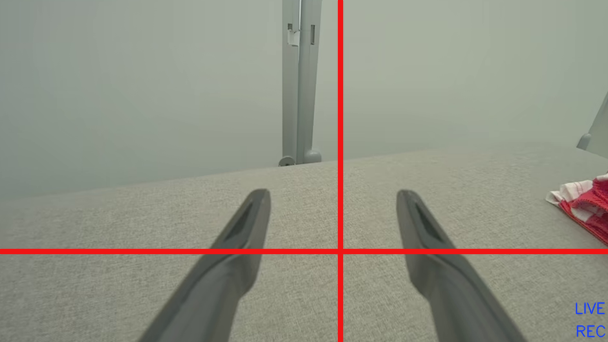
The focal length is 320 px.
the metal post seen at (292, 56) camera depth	56.6 centimetres
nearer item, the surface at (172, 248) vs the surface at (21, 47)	the surface at (172, 248)
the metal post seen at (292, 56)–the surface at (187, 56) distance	17.3 centimetres
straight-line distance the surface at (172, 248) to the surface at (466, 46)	71.5 centimetres
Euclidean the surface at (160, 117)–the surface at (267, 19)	23.9 centimetres
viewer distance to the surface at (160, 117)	53.3 centimetres
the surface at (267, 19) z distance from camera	52.5 centimetres
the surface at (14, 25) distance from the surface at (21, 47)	2.7 centimetres
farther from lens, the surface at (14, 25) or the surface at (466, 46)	the surface at (466, 46)
